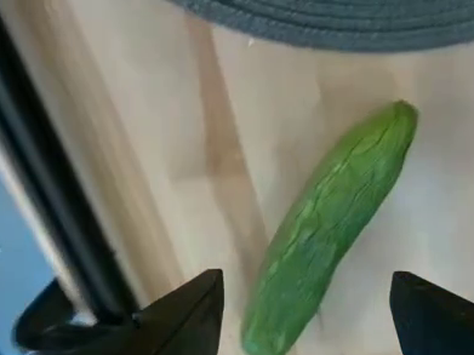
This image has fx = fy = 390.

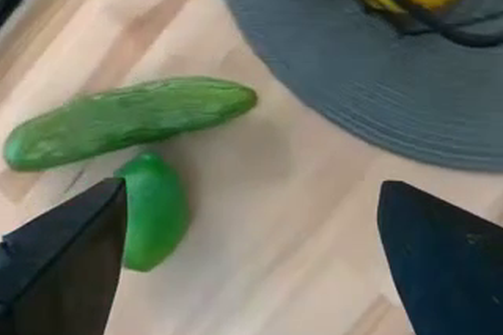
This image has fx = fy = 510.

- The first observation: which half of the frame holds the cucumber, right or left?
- Right.
